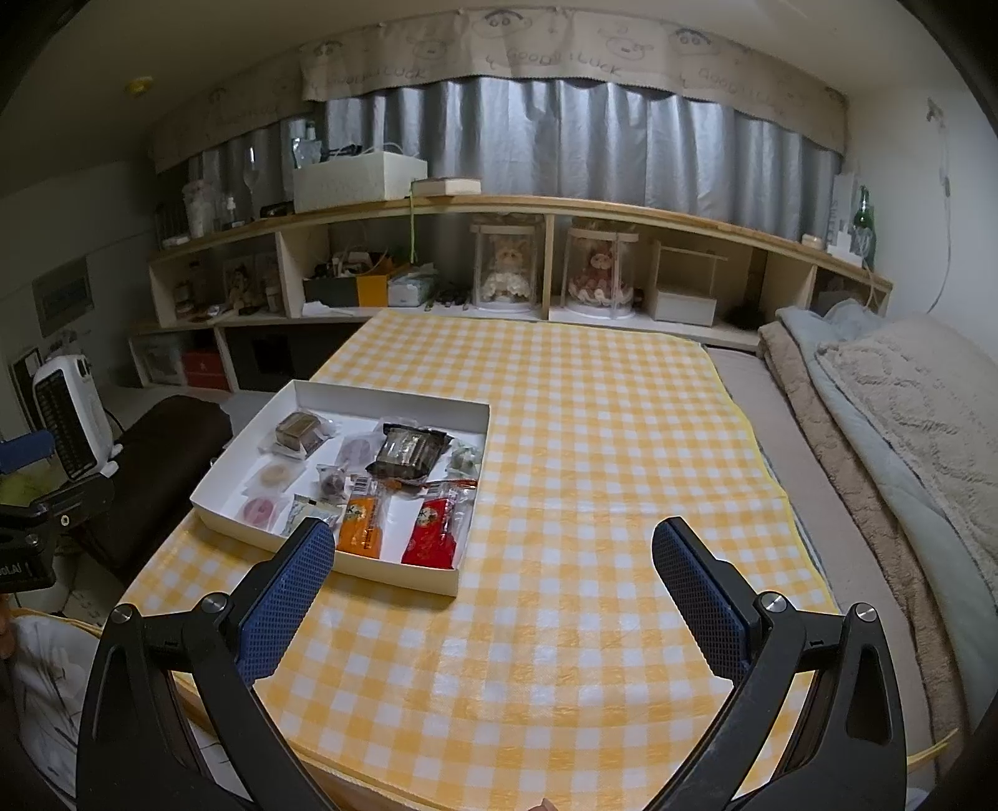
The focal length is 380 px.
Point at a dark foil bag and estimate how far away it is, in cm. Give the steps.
Location: (409, 456)
Opposite edges: (382, 444), (436, 464)
Apparent size = sqrt((436 - 382)^2 + (464 - 444)^2) = 58 px
Actual size ≈ 7.2 cm
Depth = focal length * actual size / apparent size = 380 * 7.2 / 58 = 47.2 cm
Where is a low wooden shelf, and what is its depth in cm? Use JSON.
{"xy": [562, 206], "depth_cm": 72.1}
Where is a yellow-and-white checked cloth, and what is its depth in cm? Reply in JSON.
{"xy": [562, 500], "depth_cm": 45.3}
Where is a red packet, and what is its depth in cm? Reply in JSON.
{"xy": [437, 531], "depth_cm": 36.7}
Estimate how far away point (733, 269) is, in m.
0.929
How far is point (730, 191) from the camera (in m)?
0.859
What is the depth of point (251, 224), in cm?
80.7
